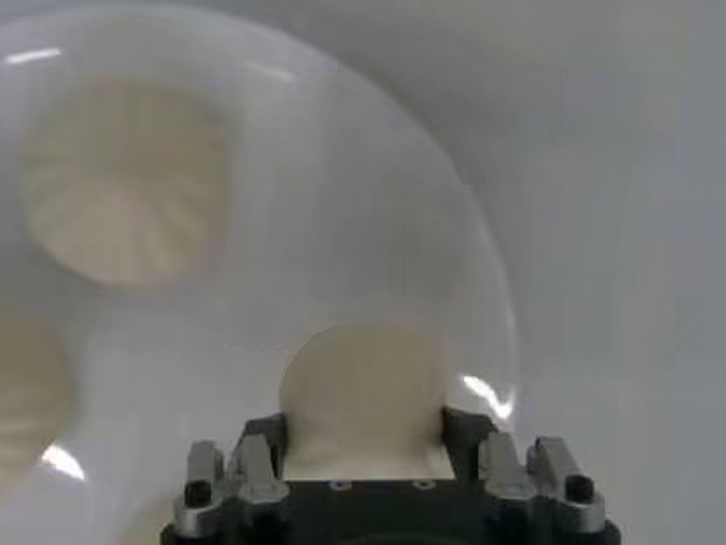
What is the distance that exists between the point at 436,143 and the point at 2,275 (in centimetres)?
21.4

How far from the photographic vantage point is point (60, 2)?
25.8 cm

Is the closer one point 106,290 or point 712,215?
point 106,290

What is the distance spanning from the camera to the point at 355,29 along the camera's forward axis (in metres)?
0.29

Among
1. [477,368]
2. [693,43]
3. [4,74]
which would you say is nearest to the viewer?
[4,74]

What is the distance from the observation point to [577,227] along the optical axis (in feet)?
1.07

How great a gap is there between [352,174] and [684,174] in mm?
201

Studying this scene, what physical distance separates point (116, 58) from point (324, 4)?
10.4cm

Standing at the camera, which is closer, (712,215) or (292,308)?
(292,308)

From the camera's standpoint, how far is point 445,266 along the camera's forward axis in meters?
0.30

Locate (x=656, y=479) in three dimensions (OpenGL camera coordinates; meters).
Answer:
(0.171, -0.121, -0.341)

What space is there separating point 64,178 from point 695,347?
1.153ft

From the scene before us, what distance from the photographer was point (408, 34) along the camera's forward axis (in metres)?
0.30

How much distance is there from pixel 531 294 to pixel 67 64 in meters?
0.25

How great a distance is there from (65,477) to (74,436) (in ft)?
0.06

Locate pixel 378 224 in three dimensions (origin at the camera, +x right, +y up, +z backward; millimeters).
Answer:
(8, 24, -289)

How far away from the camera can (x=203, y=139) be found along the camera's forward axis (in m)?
0.27

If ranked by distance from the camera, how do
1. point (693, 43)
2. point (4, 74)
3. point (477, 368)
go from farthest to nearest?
point (693, 43), point (477, 368), point (4, 74)

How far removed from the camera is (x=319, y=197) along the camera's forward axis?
28.3cm

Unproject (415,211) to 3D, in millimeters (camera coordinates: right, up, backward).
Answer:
(26, 30, -289)

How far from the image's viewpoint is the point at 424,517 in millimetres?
151

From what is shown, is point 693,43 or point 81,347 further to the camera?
point 693,43

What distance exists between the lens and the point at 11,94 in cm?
24.0
